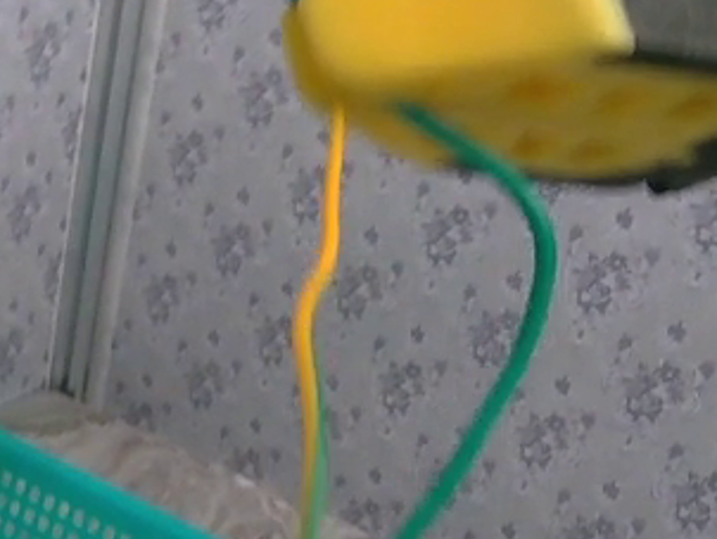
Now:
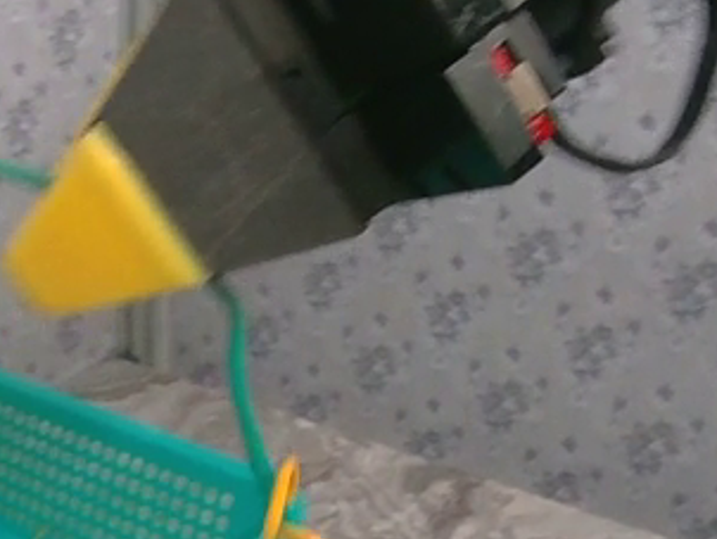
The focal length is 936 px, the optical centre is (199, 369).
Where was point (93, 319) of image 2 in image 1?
[33, 346]
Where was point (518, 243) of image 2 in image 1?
[481, 323]
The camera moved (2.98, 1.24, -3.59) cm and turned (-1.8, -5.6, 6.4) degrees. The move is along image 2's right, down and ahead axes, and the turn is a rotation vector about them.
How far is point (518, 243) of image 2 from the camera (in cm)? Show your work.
Match in image 1: (481, 323)
Lens distortion: small
With the camera's turn undone = (481, 323) rotated by (1.8, 5.6, -6.4) degrees = (576, 254)
Disparity in x = 576 − 518 = 58 px
Pixels from centre = 576 − 199 = 377 px
Depth = (focal length × move right − pixels from centre × move ahead) / disparity = (936 × 2.98 − 377 × (-3.59)) / 58 = (2789.28 − (-1353.43)) / 58 = 4142.71 / 58 = 71.4 cm
